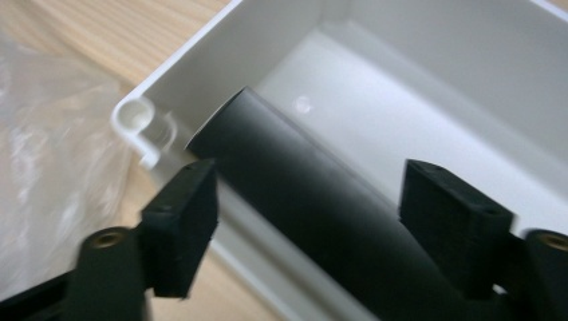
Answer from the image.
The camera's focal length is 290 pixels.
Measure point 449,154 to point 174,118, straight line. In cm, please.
Close to 18.8 centimeters.
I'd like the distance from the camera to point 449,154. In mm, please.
Roughly 210 millimeters from the viewpoint.
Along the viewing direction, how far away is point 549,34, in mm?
Depth: 156 millimeters.
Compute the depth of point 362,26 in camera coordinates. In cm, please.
Somewhere near 23.6 centimeters.
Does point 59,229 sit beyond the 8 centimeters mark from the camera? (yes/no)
yes
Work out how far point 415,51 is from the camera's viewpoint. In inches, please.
Depth: 8.6 inches.
